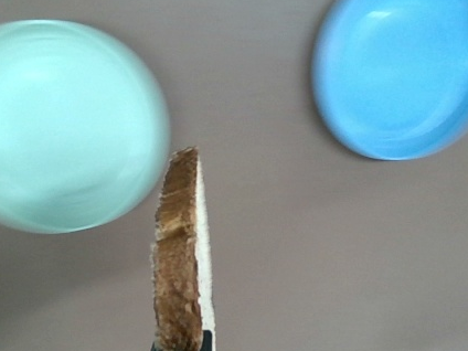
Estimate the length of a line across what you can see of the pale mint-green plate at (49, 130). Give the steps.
Actual span ≈ 20.1 cm
Opposite edges: (48, 20), (48, 232)
Apparent span = 232 - 20 = 212 px
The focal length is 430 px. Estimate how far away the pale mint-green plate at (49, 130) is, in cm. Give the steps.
Depth = focal length * actual span / apparent span = 430 * 20.1 / 212 = 40.8 cm
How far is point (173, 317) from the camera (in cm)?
13.9
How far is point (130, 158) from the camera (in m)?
0.43
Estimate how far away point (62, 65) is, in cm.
40.1
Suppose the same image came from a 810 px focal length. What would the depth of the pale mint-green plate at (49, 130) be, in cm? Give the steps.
Depth = focal length * actual span / apparent span = 810 * 20.1 / 212 = 76.8 cm
